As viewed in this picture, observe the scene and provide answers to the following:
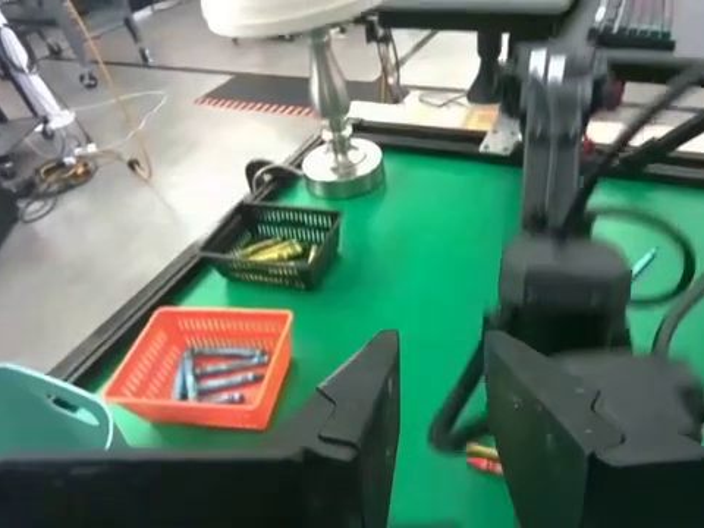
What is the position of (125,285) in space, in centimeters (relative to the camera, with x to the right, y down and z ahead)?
(-92.4, 8.8, 204.7)

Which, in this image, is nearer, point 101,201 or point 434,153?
point 434,153

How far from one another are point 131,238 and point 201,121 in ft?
3.899

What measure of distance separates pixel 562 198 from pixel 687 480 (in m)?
0.301

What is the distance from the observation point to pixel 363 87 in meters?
3.176

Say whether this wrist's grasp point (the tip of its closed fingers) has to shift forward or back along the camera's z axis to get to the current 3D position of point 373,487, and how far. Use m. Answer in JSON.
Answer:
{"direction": "back", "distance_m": 0.042}

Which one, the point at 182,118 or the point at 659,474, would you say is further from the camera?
the point at 182,118

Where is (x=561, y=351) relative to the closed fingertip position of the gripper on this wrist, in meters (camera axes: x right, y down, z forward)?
(0.078, 0.022, 0.109)

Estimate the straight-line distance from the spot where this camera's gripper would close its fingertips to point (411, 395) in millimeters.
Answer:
364

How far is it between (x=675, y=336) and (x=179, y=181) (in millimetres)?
2575

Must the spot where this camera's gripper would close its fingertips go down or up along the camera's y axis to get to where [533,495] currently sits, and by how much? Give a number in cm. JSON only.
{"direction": "down", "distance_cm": 1.8}

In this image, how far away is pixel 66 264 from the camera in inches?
87.96

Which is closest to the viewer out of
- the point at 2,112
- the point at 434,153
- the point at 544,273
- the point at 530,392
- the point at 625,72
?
the point at 530,392

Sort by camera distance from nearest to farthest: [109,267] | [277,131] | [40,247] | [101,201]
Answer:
[109,267] → [40,247] → [101,201] → [277,131]

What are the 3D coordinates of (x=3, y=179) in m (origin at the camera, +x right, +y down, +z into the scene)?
(-1.927, -0.469, 2.834)

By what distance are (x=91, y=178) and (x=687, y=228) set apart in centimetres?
297.3

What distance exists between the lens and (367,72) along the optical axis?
336.0 cm

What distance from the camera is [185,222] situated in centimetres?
233.9

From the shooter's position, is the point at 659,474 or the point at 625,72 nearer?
the point at 659,474

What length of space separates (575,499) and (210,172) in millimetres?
2768

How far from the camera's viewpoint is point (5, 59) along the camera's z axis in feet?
9.862

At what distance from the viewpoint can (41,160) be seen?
2.996 metres

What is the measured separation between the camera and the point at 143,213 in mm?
2458

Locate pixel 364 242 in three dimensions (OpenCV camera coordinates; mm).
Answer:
(18, -28, 640)

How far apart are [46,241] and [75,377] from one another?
2220 millimetres

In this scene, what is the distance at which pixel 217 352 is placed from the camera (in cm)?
52.5

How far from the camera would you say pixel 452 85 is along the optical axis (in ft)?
9.876
